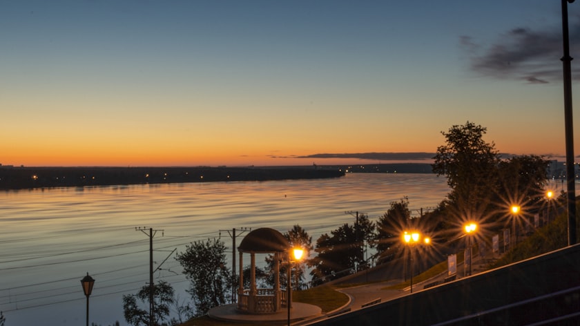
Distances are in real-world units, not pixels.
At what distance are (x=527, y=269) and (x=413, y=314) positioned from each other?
2.35 m

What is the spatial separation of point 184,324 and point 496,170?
39.1m

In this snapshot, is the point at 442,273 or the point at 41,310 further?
the point at 41,310

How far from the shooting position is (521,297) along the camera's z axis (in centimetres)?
1081

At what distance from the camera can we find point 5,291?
7787 centimetres

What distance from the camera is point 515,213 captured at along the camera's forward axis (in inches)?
1316

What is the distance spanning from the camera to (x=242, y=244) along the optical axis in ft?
80.8

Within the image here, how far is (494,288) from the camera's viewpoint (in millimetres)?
11001

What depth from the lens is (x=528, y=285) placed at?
35.4ft

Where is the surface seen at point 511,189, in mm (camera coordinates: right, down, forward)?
(24060, 2876, 62343)

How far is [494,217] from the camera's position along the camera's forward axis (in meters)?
55.9

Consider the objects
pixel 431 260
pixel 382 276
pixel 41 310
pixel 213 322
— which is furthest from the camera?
pixel 41 310

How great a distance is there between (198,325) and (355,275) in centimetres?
2954

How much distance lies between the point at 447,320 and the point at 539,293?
1.77 meters

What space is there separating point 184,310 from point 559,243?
55749 millimetres

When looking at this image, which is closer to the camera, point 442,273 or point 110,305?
point 442,273

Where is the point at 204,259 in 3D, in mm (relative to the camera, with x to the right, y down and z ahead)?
(-10536, 11794, 70189)

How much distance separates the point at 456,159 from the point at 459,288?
143ft

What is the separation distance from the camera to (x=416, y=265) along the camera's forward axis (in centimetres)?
6154

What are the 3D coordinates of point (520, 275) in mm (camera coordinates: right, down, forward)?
(4358, 2117, 10877)

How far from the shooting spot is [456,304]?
36.7 ft

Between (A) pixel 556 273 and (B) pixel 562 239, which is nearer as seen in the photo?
(A) pixel 556 273

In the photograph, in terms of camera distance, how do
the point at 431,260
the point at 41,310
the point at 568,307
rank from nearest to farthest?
the point at 568,307 < the point at 431,260 < the point at 41,310
